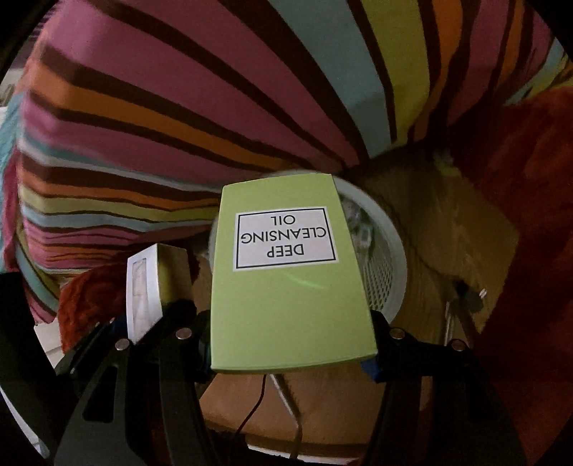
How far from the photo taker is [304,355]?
0.06 meters

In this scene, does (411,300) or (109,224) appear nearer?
(109,224)

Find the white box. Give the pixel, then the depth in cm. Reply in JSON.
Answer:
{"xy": [143, 290], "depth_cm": 11.9}

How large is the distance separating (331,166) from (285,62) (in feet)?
0.57

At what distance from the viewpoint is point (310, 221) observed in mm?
89

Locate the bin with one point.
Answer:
(387, 265)

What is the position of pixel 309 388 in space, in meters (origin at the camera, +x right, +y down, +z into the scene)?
(0.056, 0.463, 0.546)

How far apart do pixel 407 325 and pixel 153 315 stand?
0.51 m

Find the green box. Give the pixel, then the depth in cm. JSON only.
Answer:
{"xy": [290, 287], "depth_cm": 7.3}

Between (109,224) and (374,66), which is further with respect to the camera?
(109,224)

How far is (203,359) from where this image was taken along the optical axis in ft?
0.21

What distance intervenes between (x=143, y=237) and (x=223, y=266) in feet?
0.90

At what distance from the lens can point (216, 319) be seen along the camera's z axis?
6.8 centimetres

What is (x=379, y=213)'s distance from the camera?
20.2 centimetres

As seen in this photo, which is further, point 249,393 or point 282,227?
point 249,393

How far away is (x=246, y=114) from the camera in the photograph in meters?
0.12

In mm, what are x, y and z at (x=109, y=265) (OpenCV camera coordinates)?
(-300, 52, 269)

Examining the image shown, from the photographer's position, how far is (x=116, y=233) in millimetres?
218

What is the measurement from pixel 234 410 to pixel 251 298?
3.101 ft

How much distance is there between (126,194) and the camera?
5.98 inches
